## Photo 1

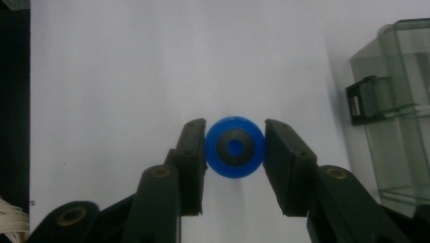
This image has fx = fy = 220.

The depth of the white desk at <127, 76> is 15 cm.
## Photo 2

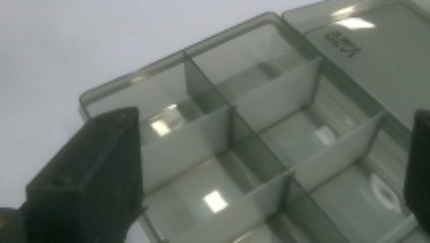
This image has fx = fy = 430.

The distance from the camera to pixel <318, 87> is 26 cm.
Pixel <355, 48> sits 29 cm from the camera.
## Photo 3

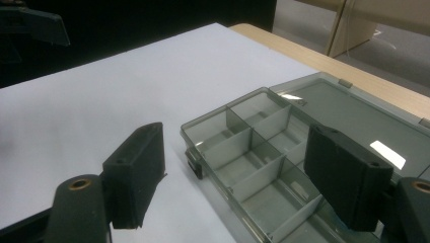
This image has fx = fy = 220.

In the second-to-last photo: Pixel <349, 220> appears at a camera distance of 23 cm.
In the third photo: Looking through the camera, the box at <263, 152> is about 24 cm away.
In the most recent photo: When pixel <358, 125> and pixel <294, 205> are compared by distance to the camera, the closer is pixel <294, 205>.
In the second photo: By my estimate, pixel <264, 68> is 29 cm from the camera.
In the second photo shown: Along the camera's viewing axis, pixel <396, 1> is 32 cm out.
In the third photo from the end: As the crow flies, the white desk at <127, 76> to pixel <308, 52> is 13 cm.
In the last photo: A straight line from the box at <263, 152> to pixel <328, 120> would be 12 cm long.
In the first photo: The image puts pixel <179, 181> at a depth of 7 cm.
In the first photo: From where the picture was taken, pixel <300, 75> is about 16 cm away.
